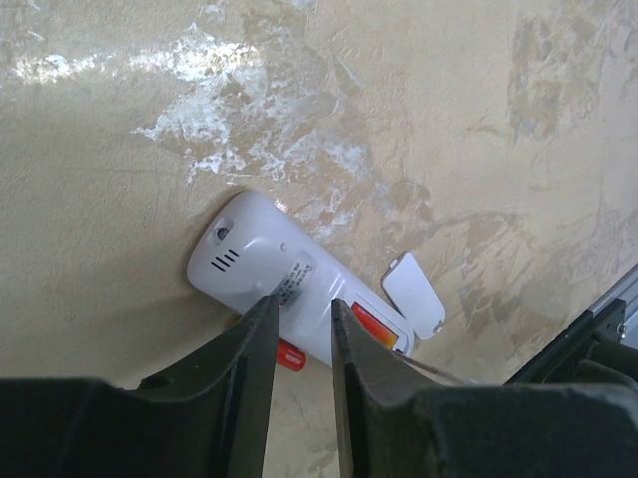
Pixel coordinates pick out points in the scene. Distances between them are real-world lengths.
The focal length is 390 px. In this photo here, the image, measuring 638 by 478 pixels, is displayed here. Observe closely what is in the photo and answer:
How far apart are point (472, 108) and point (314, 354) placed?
0.174 m

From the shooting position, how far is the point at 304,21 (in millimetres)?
162

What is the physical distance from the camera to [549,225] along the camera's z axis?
0.333m

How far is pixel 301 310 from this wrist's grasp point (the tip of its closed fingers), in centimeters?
2.1

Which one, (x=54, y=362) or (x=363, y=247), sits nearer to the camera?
(x=54, y=362)

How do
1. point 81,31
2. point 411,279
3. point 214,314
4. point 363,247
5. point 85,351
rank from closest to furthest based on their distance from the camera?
point 81,31 < point 85,351 < point 214,314 < point 363,247 < point 411,279

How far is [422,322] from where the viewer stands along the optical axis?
25.4 cm

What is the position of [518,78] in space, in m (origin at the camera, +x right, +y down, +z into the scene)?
(0.130, -0.110, 0.259)

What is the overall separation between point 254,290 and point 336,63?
0.107m

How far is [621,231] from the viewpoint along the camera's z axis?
0.444 metres

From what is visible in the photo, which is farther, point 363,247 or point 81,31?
point 363,247

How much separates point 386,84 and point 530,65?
13.7 centimetres

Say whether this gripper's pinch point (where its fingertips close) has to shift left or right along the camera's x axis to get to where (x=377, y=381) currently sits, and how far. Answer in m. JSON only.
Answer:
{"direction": "right", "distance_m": 0.018}

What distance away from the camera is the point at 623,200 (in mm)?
424

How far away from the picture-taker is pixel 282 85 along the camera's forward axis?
0.532ft

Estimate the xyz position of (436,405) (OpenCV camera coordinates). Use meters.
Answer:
(0.009, 0.014, 0.032)

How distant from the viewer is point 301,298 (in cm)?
16.6

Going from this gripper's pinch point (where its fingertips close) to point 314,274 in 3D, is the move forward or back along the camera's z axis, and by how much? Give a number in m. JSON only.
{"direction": "forward", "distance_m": 0.019}

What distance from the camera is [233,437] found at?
74 millimetres

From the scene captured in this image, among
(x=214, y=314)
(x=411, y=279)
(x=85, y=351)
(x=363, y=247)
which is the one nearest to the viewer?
(x=85, y=351)

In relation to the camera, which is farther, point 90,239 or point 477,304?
point 477,304

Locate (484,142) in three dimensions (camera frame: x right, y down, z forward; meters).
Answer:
(0.104, -0.065, 0.253)

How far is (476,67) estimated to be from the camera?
231 millimetres

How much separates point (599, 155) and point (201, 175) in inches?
14.81

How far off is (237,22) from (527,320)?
33.6 cm

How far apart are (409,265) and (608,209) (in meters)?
0.304

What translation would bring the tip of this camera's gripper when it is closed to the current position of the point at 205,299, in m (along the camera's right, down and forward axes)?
(-0.042, 0.000, 0.016)
